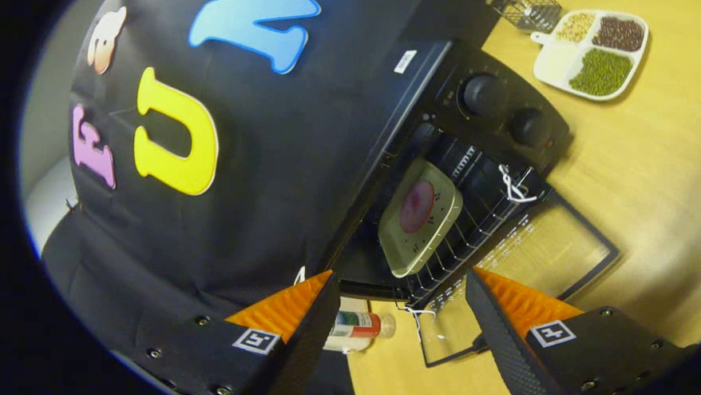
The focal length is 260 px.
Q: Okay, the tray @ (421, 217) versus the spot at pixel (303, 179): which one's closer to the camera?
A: the tray @ (421, 217)
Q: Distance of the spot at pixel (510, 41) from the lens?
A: About 29.7 centimeters from the camera.
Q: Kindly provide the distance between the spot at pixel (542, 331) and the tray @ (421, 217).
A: My estimate is 24.3 centimeters.
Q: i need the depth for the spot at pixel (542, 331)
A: Estimated at 5.9 centimeters.
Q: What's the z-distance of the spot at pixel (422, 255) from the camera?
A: The camera is 26.9 centimeters from the spot at pixel (422, 255).
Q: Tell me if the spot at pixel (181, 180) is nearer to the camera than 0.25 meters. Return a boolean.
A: false
